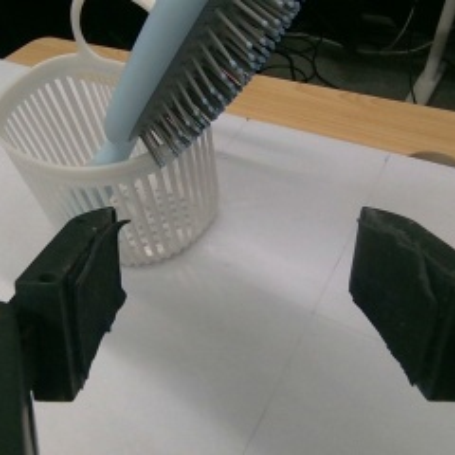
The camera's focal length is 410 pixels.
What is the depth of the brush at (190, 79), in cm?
15.0
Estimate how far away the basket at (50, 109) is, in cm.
27.4
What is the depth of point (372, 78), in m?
1.570
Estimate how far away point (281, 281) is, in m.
0.249
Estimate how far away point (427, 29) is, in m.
1.561
